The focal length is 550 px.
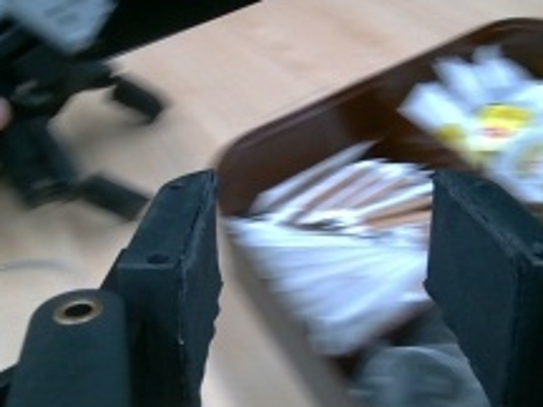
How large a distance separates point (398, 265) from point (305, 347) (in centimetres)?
5.5

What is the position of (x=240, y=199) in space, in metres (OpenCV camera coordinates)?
(-0.016, -0.002, 0.289)

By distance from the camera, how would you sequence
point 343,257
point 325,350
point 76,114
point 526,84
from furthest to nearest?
point 76,114 → point 526,84 → point 343,257 → point 325,350

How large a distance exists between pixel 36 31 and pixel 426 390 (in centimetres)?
24.7

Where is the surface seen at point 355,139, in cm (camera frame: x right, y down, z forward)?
(5.0, -3.9, 32.5)

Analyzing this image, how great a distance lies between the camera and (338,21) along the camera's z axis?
47.6 centimetres

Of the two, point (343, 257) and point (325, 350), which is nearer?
point (325, 350)

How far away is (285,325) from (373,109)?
149 millimetres

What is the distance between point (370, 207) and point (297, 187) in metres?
0.040

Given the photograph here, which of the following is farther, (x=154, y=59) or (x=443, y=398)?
(x=154, y=59)

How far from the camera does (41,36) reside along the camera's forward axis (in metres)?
0.287

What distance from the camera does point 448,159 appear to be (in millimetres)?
286

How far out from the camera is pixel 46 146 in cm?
30.0

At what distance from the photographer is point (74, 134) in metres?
0.404

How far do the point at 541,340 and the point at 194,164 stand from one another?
0.312 metres

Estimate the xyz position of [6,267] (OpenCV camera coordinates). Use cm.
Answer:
(-15.7, 3.8, 32.7)

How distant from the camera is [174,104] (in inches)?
16.39

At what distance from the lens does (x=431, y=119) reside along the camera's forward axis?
1.024ft

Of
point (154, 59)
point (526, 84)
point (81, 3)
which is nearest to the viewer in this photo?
point (81, 3)

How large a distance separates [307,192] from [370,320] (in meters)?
0.088

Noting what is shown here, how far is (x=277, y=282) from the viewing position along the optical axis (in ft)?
0.755

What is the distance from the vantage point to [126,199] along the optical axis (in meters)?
0.321

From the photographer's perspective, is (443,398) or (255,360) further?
(255,360)
